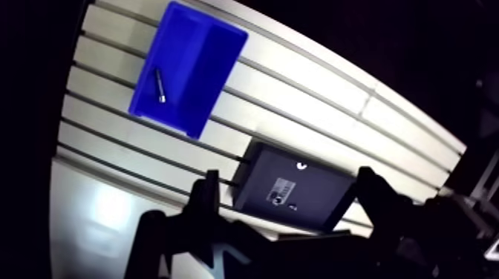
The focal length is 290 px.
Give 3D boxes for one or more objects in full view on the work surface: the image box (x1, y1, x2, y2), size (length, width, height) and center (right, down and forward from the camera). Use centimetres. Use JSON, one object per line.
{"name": "blue plastic bin", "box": [128, 2, 247, 139], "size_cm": [16.2, 10.3, 7.1], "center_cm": [-8.5, -9.0, 36.7]}

